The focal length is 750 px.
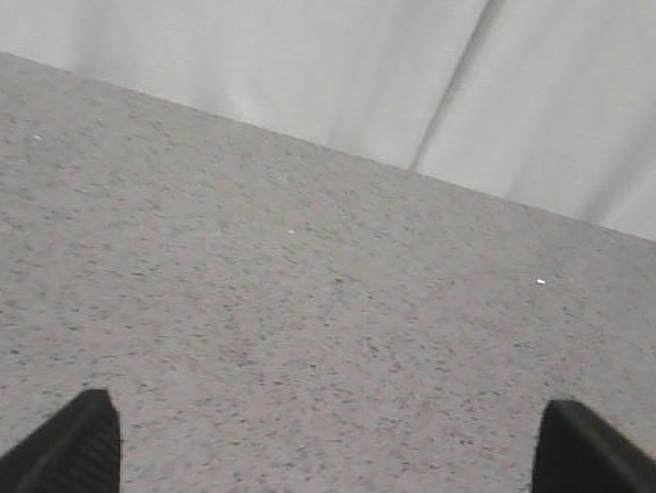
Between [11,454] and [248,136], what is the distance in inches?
17.78

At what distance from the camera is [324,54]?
1.716 feet

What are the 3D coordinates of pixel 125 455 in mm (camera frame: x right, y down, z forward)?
(-80, 83, 300)

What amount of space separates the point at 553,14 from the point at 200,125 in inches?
10.18

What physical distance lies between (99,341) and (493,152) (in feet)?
1.206

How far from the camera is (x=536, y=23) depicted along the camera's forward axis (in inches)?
20.76

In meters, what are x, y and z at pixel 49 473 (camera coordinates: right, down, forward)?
(-0.032, 0.026, 0.086)

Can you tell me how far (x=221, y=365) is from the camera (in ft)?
1.166

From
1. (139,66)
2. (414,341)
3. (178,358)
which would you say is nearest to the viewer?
(178,358)

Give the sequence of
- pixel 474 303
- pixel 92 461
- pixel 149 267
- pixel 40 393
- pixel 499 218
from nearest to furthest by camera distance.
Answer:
pixel 92 461 < pixel 40 393 < pixel 149 267 < pixel 474 303 < pixel 499 218

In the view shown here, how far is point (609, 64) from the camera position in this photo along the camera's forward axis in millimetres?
589

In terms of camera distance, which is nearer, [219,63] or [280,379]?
[280,379]

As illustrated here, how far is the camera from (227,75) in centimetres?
52.9

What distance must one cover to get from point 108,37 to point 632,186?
0.439 m

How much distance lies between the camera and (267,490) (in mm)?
314

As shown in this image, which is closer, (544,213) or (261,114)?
(261,114)

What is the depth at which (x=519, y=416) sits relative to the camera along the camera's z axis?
41.5 cm

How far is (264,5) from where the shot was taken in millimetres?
500

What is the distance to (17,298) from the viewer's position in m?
0.338

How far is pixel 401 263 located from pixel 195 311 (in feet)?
0.518

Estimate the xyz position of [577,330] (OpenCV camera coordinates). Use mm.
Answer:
(169, 57, 509)

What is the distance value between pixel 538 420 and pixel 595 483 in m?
0.342

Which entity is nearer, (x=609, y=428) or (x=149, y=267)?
(x=609, y=428)
